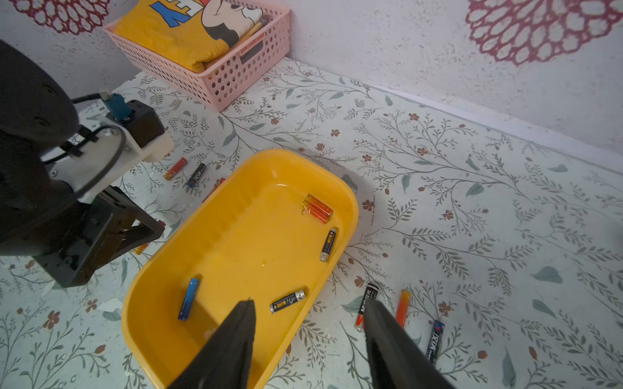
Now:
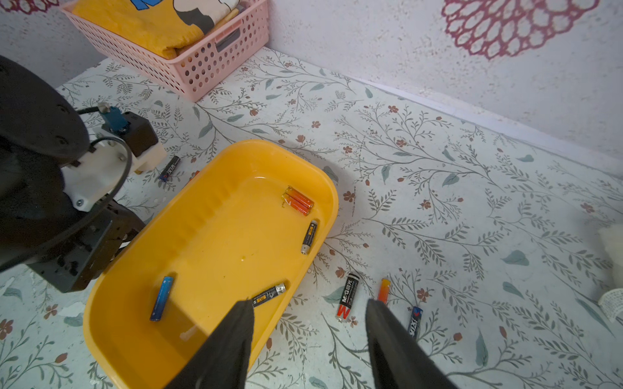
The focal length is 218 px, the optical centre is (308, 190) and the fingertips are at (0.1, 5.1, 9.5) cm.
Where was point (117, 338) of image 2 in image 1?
[150, 334]
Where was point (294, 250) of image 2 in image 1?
[313, 258]
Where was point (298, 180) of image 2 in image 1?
[317, 188]
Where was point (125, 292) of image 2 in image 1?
[156, 291]
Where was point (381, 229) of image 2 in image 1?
[401, 239]
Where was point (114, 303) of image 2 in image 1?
[147, 301]
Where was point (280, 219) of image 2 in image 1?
[300, 226]
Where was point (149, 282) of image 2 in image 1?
[177, 283]
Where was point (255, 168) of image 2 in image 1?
[276, 175]
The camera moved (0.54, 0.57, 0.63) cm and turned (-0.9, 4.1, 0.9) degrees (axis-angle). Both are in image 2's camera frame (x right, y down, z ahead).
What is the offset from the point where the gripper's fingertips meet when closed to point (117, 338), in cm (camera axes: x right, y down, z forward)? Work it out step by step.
Same point in image 1: (150, 334)
Lens distortion: small
With the camera's turn undone = (150, 334) rotated by (0.9, -4.1, -0.9) degrees = (129, 340)
Parallax in x = 129 - 117 = 12 px
Pixels from centre = 129 - 308 = -179 px
Depth = (focal length * move right - pixels from centre * move ahead) / parallax = (218 * 0.54 - (-179) * 0.63) / 12 = (117.72 - (-112.77)) / 12 = 230.49 / 12 = 19.2 cm
Right of the camera ~ -16.9 cm
Down from the camera ~ 12.2 cm
From the fingertips = (right, down, depth) - fingertips = (-16.9, 12.2, 19.2) - (0.1, 5.1, 9.5) = (-17.0, 7.1, 9.7) cm
Between the fingers? no
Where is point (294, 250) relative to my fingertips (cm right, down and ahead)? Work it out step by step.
Same point in image 1: (313, 258)
Lens distortion: small
With the camera's turn undone = (313, 258) rotated by (0.9, -4.1, -0.9) degrees = (298, 254)
Parallax in x = 298 - 294 = 4 px, too small to triangulate
Depth ~ 28.0 cm
Right of the camera ~ -1.9 cm
Down from the camera ~ 7.2 cm
From the fingertips = (right, down, depth) - fingertips = (-1.9, 7.2, 28.0) - (0.1, 5.1, 9.5) = (-2.0, 2.1, 18.5) cm
Between the fingers? no
